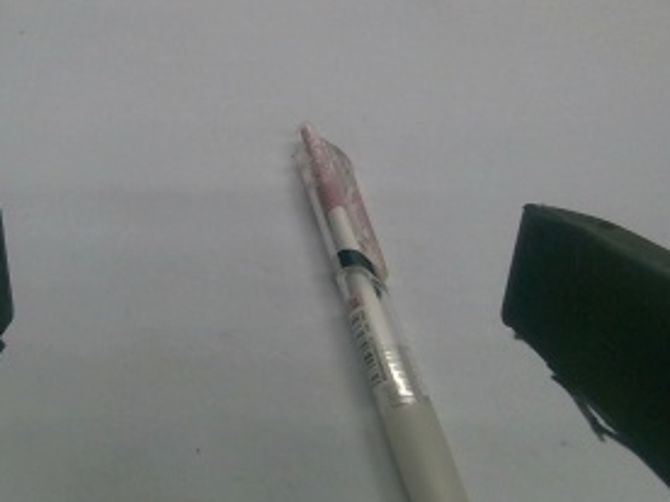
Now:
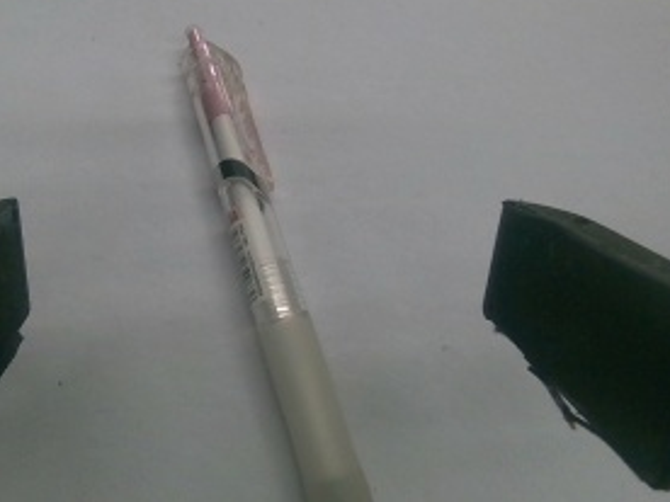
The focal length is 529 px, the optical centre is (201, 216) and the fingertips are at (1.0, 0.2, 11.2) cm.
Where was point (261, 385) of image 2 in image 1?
[385, 466]
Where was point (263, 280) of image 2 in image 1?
[386, 365]
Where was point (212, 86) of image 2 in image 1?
[327, 180]
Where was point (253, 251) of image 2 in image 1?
[375, 337]
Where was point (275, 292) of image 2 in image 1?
[398, 377]
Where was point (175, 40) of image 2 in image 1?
[288, 133]
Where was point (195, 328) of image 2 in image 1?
[320, 407]
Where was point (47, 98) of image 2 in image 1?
[175, 184]
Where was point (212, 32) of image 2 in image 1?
[323, 128]
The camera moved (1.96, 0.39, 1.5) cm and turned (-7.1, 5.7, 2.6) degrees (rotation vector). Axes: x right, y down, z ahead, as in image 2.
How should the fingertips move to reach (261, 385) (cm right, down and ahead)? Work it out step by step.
In image 1: (385, 466)
Lens distortion: small
Corrected for the turn = (385, 466) rotated by (7.1, -5.7, -2.6) degrees = (329, 377)
Disparity in x = 329 - 261 = 68 px
Pixels from centre = 329 - 201 = 128 px
Depth = (focal length * move right - pixels from centre * move ahead) / disparity = (529 * 1.96 - 128 * 1.5) / 68 = (1036.84 - 192) / 68 = 844.84 / 68 = 12.4 cm
Right of the camera = (x - centre x) * depth / focal length = (261 - 201) * 12.4 / 529 = 1.4 cm
Down from the camera = (y - centre y) * depth / focal length = (385 - 216) * 12.4 / 529 = 4.0 cm
Offset = (right, down, depth) - fingertips = (1.4, 4.0, 12.4) - (1.0, 0.2, 11.2) = (0.4, 3.8, 1.2) cm
Is that point where the fingertips would close? no
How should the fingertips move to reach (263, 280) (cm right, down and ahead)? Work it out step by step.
In image 1: (386, 365)
Lens distortion: small
Corrected for the turn = (386, 365) rotated by (7.1, -5.7, -2.6) degrees = (330, 286)
Disparity in x = 330 - 263 = 67 px
Pixels from centre = 330 - 201 = 129 px
Depth = (focal length * move right - pixels from centre * move ahead) / disparity = (529 * 1.96 - 129 * 1.5) / 67 = (1036.84 - 193.5) / 67 = 843.34 / 67 = 12.6 cm
Right of the camera = (x - centre x) * depth / focal length = (263 - 201) * 12.6 / 529 = 1.5 cm
Down from the camera = (y - centre y) * depth / focal length = (280 - 216) * 12.6 / 529 = 1.5 cm
Offset = (right, down, depth) - fingertips = (1.5, 1.5, 12.6) - (1.0, 0.2, 11.2) = (0.5, 1.3, 1.4) cm
Is that point where the fingertips would close? maybe
